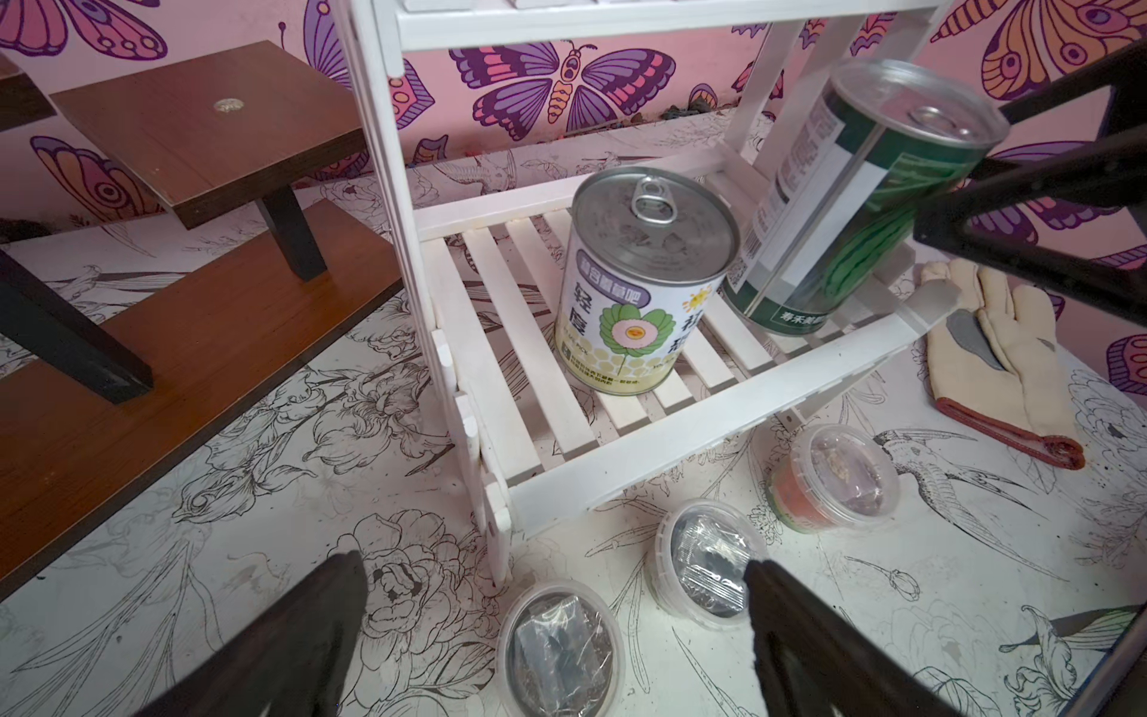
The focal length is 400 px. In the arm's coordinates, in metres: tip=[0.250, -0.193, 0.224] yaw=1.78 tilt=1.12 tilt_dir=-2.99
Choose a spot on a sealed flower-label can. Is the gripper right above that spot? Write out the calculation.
Sealed flower-label can: pixel (638, 281)
Spot straight below the gripper: (527, 632)
Offset right in the image ≈ 0.033 m
Offset up in the image ≈ 0.097 m
Image right, in the arm's axes = (cos(yaw), sin(yaw)) = (cos(1.78), sin(1.78)) = (-0.208, 0.978)
Image up, in the arm's axes = (-sin(yaw), cos(yaw)) = (-0.978, -0.208)
Move = offset right × image right + offset up × image up = 0.033 × (-0.208, 0.978) + 0.097 × (-0.978, -0.208) = (-0.102, 0.012) m
New position = tip + move = (0.250, -0.193) + (-0.102, 0.012) = (0.148, -0.181) m
Distance to move = √((-0.102)² + 0.012²) = 0.103 m
Lined up (within 0.02 m)? 0.103 ≥ 0.02, so no
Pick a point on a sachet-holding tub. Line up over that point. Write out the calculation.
Sachet-holding tub: pixel (707, 563)
Spot straight below the gripper: (527, 632)
Offset right in the image ≈ 0.109 m
Offset up in the image ≈ 0.033 m
Image right, in the arm's axes = (cos(yaw), sin(yaw)) = (cos(1.78), sin(1.78)) = (-0.208, 0.978)
Image up, in the arm's axes = (-sin(yaw), cos(yaw)) = (-0.978, -0.208)
Move = offset right × image right + offset up × image up = 0.109 × (-0.208, 0.978) + 0.033 × (-0.978, -0.208) = (-0.055, 0.100) m
New position = tip + move = (0.250, -0.193) + (-0.055, 0.100) = (0.195, -0.093) m
Distance to move = √((-0.055)² + 0.100²) = 0.114 m
Lined up before the move (within 0.02 m)? 0.114 ≥ 0.02, so no
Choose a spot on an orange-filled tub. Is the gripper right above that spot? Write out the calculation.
Orange-filled tub: pixel (832, 474)
Spot straight below the gripper: (527, 632)
Offset right in the image ≈ 0.212 m
Offset up in the image ≈ 0.087 m
Image right, in the arm's axes = (cos(yaw), sin(yaw)) = (cos(1.78), sin(1.78)) = (-0.208, 0.978)
Image up, in the arm's axes = (-sin(yaw), cos(yaw)) = (-0.978, -0.208)
Move = offset right × image right + offset up × image up = 0.212 × (-0.208, 0.978) + 0.087 × (-0.978, -0.208) = (-0.129, 0.189) m
New position = tip + move = (0.250, -0.193) + (-0.129, 0.189) = (0.121, -0.004) m
Distance to move = √((-0.129)² + 0.189²) = 0.229 m
Lined up (within 0.02 m)? 0.229 ≥ 0.02, so no
